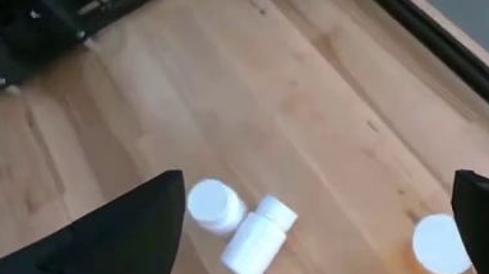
**Viewed in portrait after an anticlockwise quarter-turn, does the white cap located at (441, 255) lie toward the top or bottom?
[A] top
[B] bottom**
A

**Put a dot at the midpoint of the white cap located at (441, 255) and the bottle located at (259, 237): is the bottle located at (259, 237) to the dot's right or left?
[A] right
[B] left**
B

